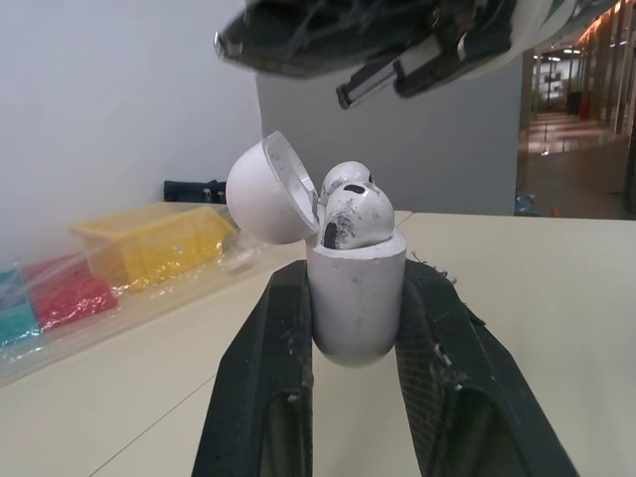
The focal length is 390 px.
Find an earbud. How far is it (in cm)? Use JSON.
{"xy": [359, 211], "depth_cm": 7.5}
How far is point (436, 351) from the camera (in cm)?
6.3
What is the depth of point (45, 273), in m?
0.444
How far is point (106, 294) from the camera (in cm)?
43.0
